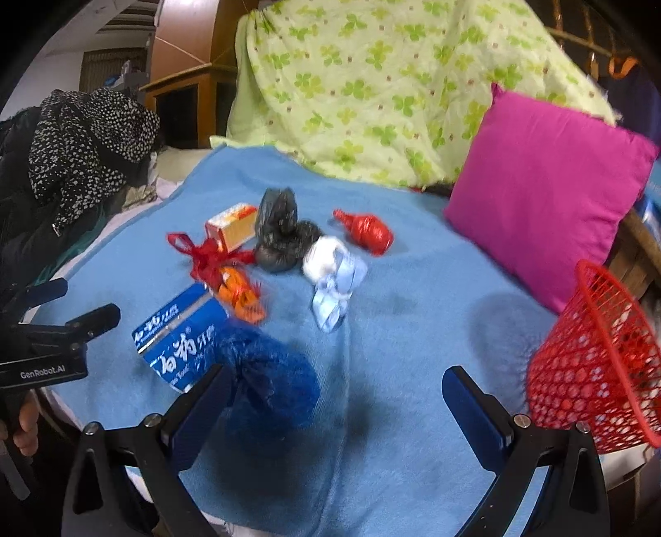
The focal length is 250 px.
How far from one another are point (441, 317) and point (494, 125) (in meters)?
0.437

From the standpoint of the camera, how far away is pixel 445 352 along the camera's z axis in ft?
0.875

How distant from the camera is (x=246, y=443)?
173mm

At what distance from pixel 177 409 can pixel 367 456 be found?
6.47 inches

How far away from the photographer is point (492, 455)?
2.41 inches

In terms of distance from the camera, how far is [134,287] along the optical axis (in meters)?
0.286

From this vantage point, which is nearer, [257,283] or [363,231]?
[257,283]

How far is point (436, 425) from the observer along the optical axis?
20.2 centimetres

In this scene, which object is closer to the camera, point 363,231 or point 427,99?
point 363,231

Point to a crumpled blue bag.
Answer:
[265, 380]

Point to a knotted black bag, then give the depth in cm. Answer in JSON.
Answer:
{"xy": [281, 239], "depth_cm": 30.3}

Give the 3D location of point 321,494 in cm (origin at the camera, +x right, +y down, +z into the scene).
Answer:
(-1.0, 15.4, 14.9)

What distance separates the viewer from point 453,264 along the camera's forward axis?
400 millimetres

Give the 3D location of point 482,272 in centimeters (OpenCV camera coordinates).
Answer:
(26.5, -3.7, 40.1)

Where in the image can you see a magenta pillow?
(545,181)

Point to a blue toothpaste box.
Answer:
(178, 335)

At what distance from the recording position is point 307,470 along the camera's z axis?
0.164 metres

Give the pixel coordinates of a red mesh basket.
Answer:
[599,364]

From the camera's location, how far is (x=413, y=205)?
616 millimetres

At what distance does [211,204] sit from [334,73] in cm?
75.0

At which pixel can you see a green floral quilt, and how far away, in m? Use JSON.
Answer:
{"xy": [372, 82], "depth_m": 0.736}

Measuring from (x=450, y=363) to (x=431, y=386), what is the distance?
0.040 m

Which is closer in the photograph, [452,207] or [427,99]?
[452,207]
